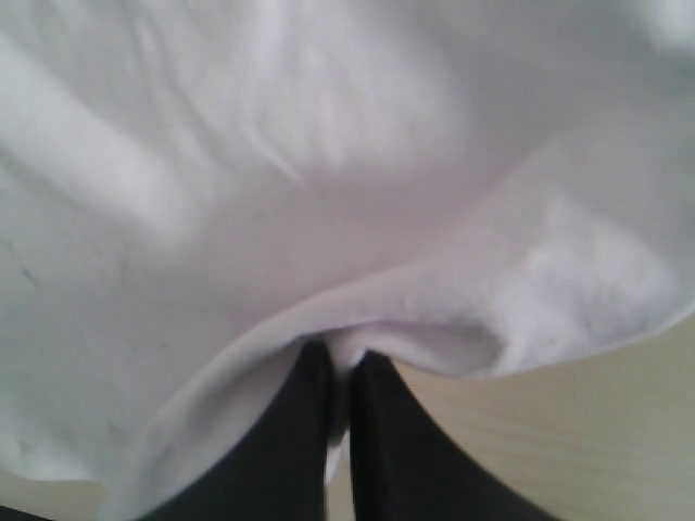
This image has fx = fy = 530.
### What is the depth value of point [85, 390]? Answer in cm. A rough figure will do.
~18 centimeters

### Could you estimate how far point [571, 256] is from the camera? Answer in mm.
~123 millimeters

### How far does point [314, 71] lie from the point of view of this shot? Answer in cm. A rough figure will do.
~11 centimeters

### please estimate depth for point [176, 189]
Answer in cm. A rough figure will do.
~14 centimeters

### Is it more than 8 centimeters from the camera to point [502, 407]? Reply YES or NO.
YES

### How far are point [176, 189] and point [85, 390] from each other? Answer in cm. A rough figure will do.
~8 centimeters

